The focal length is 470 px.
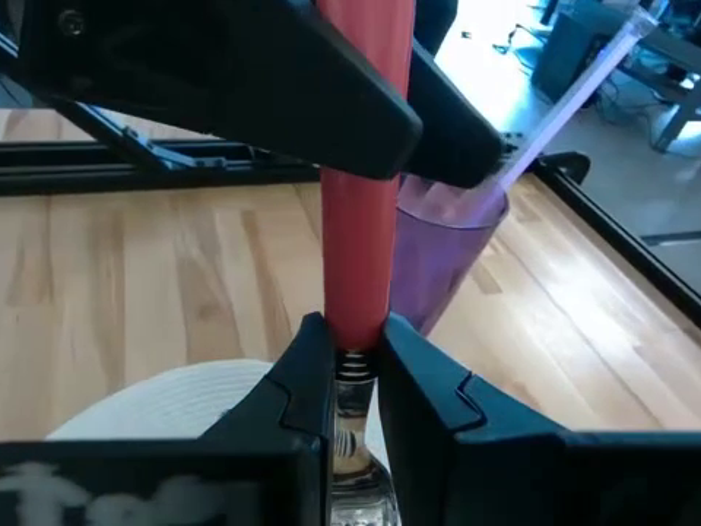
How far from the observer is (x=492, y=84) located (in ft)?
11.284

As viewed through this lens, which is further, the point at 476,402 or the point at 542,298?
the point at 542,298

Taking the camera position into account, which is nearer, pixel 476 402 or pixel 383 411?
pixel 476 402

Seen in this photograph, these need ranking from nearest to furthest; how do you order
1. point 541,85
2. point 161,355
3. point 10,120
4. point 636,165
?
1. point 161,355
2. point 10,120
3. point 636,165
4. point 541,85

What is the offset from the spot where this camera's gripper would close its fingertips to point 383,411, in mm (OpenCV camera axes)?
(4, 13, -8)

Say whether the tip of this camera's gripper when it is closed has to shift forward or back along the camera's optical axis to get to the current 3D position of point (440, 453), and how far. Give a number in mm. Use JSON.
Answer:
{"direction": "back", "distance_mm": 39}

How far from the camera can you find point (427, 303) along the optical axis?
1.080 feet

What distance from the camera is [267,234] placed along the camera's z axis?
1.570 ft

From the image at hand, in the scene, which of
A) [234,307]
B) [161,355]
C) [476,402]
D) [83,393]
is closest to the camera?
[476,402]

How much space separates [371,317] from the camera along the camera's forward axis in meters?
0.097

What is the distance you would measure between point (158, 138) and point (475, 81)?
324.2 cm

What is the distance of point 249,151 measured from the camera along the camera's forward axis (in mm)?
551

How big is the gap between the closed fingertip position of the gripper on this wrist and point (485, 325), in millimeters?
358

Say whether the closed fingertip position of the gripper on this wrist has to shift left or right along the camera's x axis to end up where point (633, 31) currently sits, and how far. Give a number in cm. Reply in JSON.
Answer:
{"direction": "right", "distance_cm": 14.6}

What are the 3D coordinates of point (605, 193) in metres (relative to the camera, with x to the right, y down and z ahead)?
(1.319, -0.361, 2.552)

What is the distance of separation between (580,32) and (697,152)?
106.8 cm

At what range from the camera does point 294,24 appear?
0.249ft

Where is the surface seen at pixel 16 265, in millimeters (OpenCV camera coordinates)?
(-287, 2, 387)

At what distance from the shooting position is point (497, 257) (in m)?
0.522

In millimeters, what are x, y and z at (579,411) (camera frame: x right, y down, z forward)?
(182, 119, 392)

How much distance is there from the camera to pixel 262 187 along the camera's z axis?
53.8 cm

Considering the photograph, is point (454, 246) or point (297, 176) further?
point (297, 176)

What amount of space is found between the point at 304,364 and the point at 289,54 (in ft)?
0.170

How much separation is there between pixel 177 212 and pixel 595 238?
48.2 cm

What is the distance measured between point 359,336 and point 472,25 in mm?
4732

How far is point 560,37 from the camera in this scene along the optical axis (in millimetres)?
3306

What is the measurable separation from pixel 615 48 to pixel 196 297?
0.339 meters
